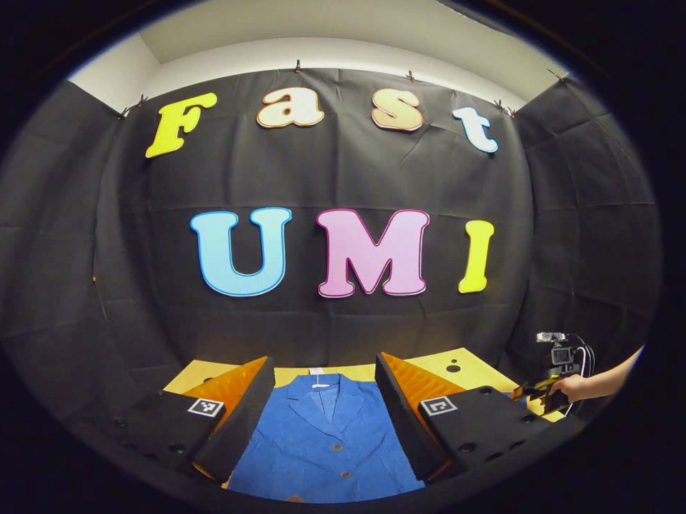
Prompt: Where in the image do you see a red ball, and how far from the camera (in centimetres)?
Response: red ball not visible

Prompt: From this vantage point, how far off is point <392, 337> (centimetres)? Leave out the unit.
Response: 74.9

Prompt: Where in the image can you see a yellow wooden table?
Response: <466, 360>

